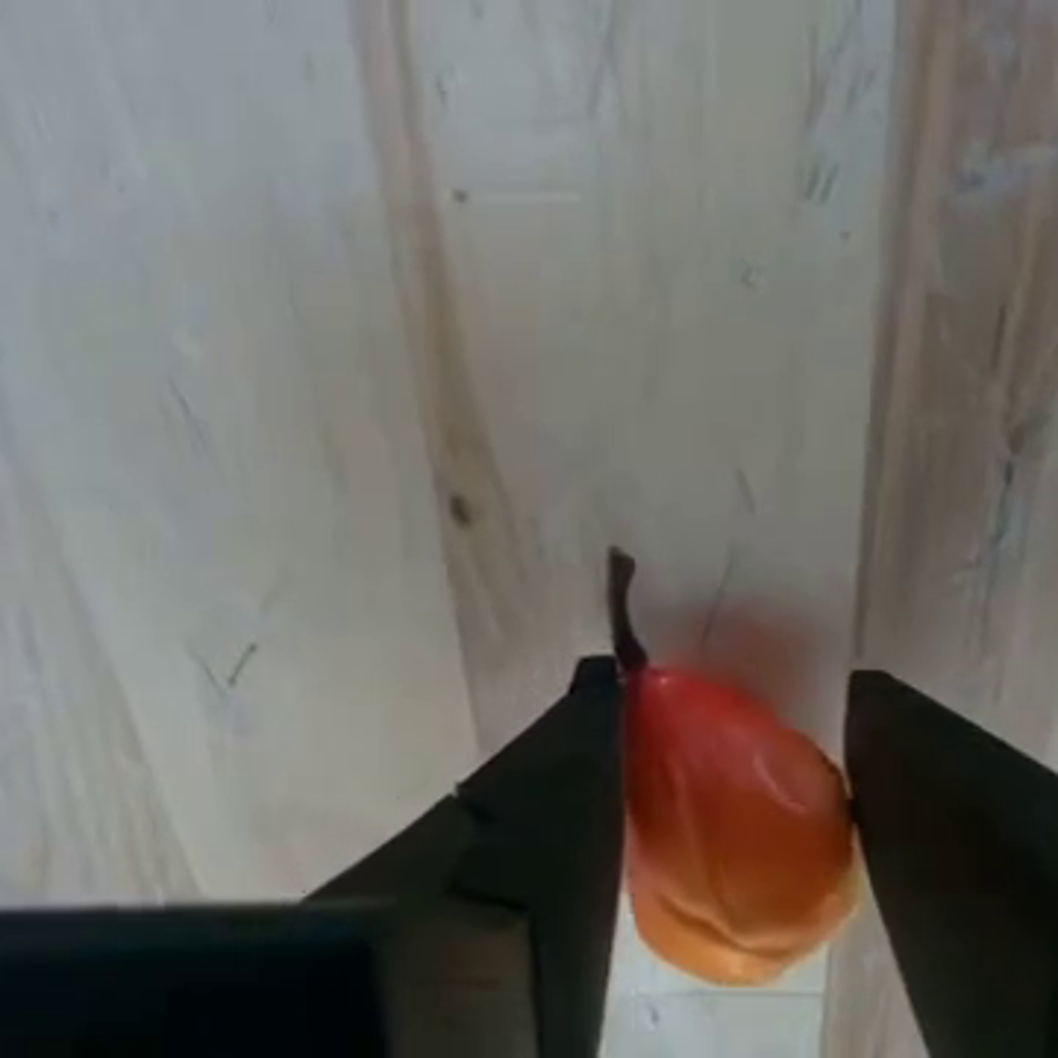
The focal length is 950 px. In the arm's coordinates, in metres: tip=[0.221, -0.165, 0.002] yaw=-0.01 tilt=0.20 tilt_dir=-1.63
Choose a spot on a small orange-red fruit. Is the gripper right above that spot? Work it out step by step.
Small orange-red fruit: at (730, 830)
Going straight down, the gripper lands at: (730, 704)
Offset right in the image ≈ 0.000 m
Offset up in the image ≈ -0.005 m
Image right, in the arm's axes = (cos(yaw), sin(yaw)) = (cos(-0.01), sin(-0.01)) = (1.000, -0.010)
Image up, in the arm's axes = (-sin(yaw), cos(yaw)) = (0.010, 1.000)
Move = offset right * image right + offset up * image up = 0.000 * (1.000, -0.010) + (-0.005) * (0.010, 1.000) = (0.000, -0.005) m
Goal = tip + move = (0.221, -0.165) + (0.000, -0.005) = (0.221, -0.170) m
Length of the move = sqrt(0.000^2 + (-0.005)^2) = 0.005 m
Lined up (within 0.02 m)? 0.005 < 0.02, so yes
